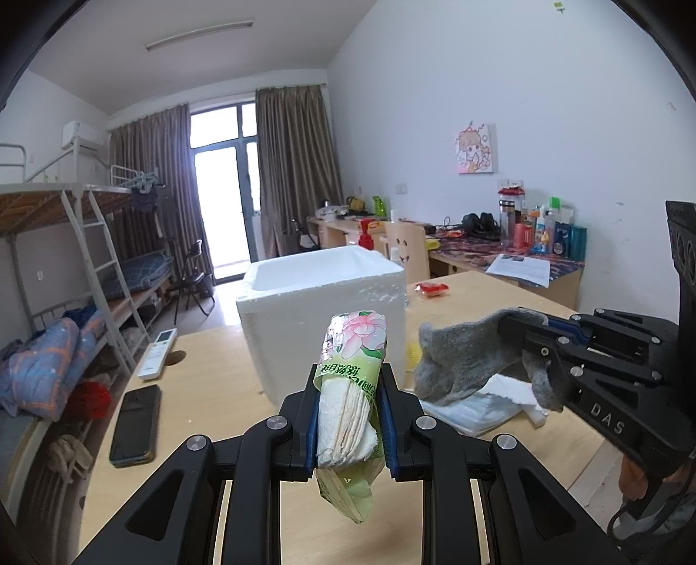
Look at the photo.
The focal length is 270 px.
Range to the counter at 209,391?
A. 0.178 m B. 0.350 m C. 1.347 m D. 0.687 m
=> B
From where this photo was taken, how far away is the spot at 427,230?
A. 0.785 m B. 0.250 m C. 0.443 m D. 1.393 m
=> D
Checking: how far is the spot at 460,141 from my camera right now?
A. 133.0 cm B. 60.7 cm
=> A
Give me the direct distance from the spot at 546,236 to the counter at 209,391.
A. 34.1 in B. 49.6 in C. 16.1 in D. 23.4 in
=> B
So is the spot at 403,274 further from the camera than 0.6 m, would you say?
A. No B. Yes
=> A
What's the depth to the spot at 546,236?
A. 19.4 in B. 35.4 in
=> B
